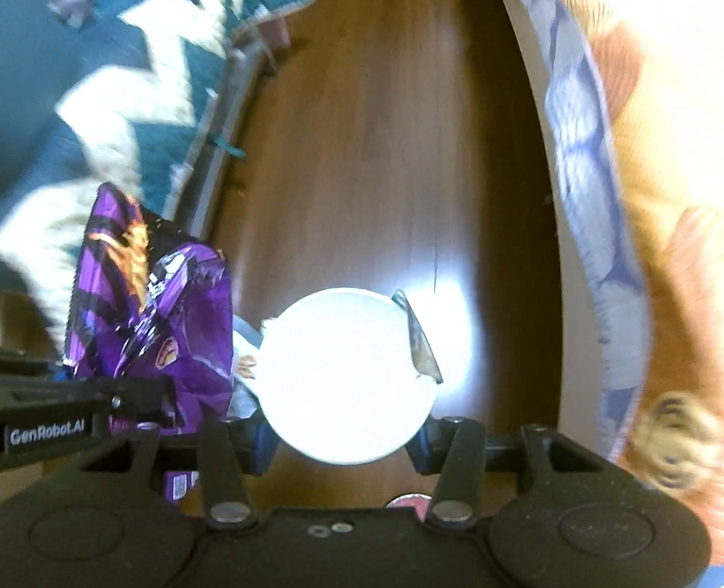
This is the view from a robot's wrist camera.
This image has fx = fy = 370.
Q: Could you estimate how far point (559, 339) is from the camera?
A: 58.5 cm
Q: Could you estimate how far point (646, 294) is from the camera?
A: 21.5 cm
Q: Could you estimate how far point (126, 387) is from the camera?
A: 15.6 cm
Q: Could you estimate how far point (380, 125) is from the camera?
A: 70.5 cm
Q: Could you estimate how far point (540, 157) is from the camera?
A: 67.8 cm
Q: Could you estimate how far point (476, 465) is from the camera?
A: 7.2 cm
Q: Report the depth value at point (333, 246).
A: 63.9 cm
